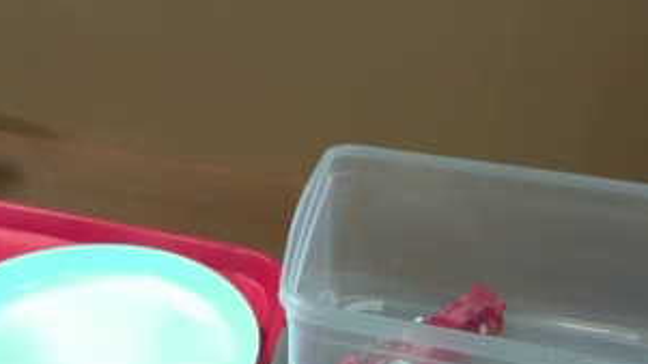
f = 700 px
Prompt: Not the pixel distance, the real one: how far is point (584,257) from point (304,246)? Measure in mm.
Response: 203 millimeters

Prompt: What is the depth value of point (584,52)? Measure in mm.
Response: 566 millimeters

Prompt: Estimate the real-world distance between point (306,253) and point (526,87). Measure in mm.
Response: 336 millimeters

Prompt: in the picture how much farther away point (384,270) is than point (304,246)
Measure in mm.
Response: 139 millimeters

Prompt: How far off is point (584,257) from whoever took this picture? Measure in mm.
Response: 433 millimeters

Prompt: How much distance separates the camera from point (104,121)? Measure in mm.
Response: 657 millimeters

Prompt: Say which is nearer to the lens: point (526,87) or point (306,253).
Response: point (306,253)

